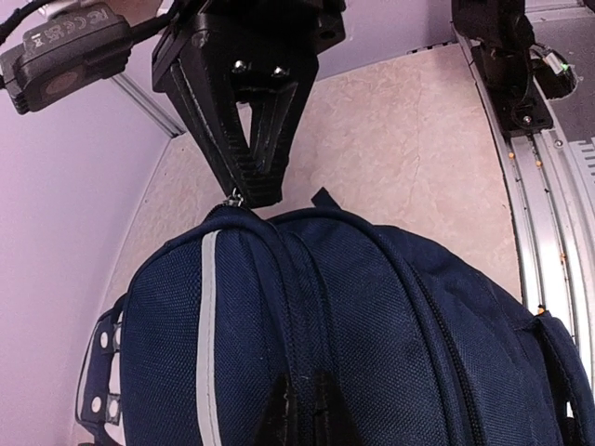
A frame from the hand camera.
Query: What's the camera's distance to the black wedge at (253, 181)?
Result: About 14.4 centimetres from the camera.
Query: How far does the metal rail at (539, 186) lie from the point of view of this shot?
Result: The depth is 27.9 centimetres.
Query: The spot at (292, 418) — depth?
Result: Estimated at 6.9 centimetres.
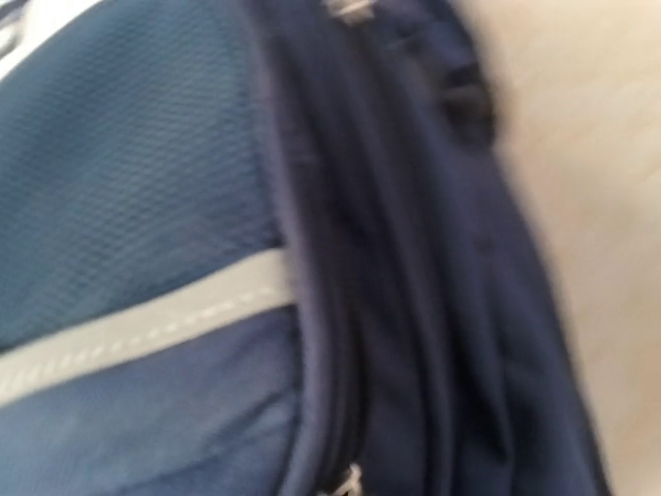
Query: What's the camera's distance to the spot at (568, 212)?
Result: About 23.8 centimetres from the camera.
Query: How far does the spot at (649, 278) lie from the point of view of this shot?
Result: The depth is 21.2 centimetres.
Query: The spot at (496, 79) — depth?
Result: Estimated at 28.1 centimetres.
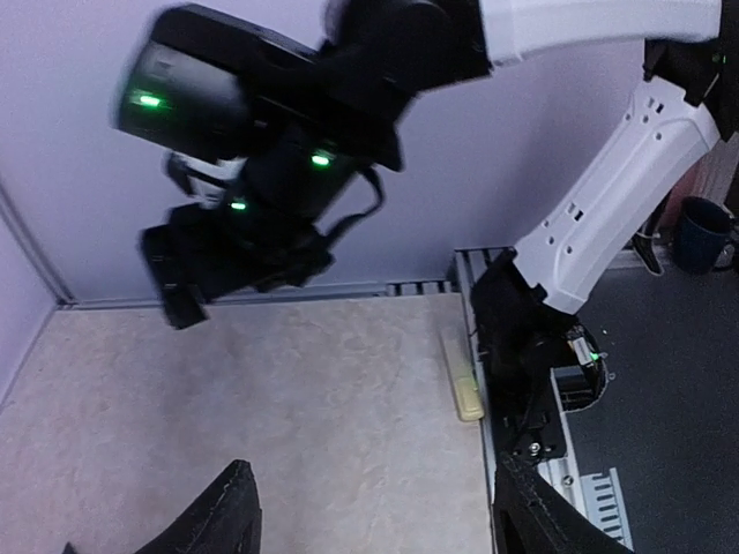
Query: What's the camera's distance to the pale yellow strip at (464, 382)?
Result: About 40.6 centimetres from the camera.
Query: How far does the spot at (611, 493) lie from the point of view of this shot?
Result: The depth is 29.9 centimetres.
Query: The spot at (530, 159) — depth?
Result: Estimated at 48.4 centimetres.
